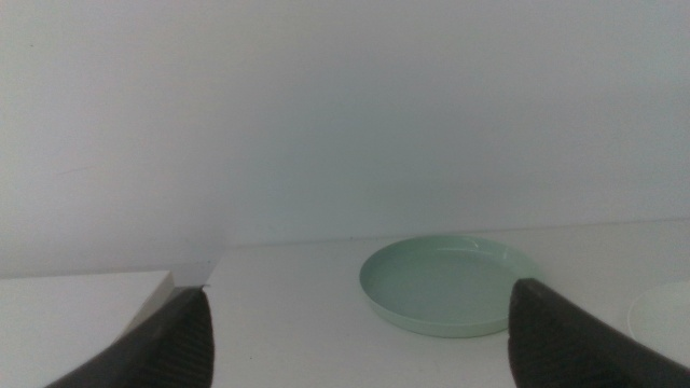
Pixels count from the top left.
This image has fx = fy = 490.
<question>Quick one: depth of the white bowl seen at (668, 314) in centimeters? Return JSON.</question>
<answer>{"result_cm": 43.4}</answer>
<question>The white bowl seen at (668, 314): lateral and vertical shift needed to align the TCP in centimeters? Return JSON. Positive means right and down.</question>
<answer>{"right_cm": 28.3, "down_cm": 18.9}</answer>
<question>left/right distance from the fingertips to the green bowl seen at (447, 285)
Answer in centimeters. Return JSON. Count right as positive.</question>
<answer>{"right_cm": 10.4}</answer>
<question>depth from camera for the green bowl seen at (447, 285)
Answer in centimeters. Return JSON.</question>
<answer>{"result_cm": 51.4}</answer>
